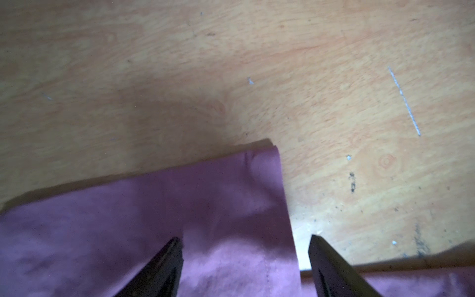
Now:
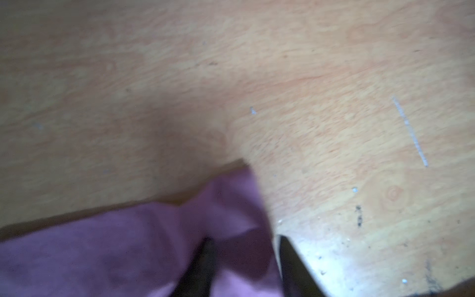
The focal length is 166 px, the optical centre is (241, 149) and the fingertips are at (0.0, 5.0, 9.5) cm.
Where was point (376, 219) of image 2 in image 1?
[369, 186]
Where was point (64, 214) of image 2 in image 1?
[78, 180]
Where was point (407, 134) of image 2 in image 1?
[401, 104]
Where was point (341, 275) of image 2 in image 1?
[334, 236]
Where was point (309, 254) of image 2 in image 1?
[305, 217]
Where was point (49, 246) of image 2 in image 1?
[68, 209]
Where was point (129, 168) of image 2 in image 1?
[134, 136]
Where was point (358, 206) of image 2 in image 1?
[351, 173]
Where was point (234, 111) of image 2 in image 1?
[232, 81]
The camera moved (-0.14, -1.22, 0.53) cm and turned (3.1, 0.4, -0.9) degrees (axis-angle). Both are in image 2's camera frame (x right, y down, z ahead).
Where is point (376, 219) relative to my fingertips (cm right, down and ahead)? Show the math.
Match in image 1: (369, 186)
Lens distortion: small, but non-square pixels can throw off triangulation
Estimated depth ≈ 11.1 cm
Right of the camera ≈ 9.1 cm
Down from the camera ≈ 4.4 cm
From the fingertips = (right, down, depth) - fingertips = (9.1, 4.4, 11.1) - (0.0, 5.0, 9.5) = (9.1, -0.6, 1.6) cm
Is that point where the fingertips would close? no
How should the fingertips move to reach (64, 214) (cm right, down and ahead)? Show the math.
Match in image 1: (78, 180)
Lens distortion: small, but non-square pixels can throw off triangulation
Estimated depth ≈ 8.3 cm
Right of the camera ≈ -8.9 cm
Down from the camera ≈ 3.0 cm
From the fingertips = (right, down, depth) - fingertips = (-8.9, 3.0, 8.3) - (0.0, 5.0, 9.5) = (-8.9, -2.0, -1.2) cm
Is that point where the fingertips would close? no
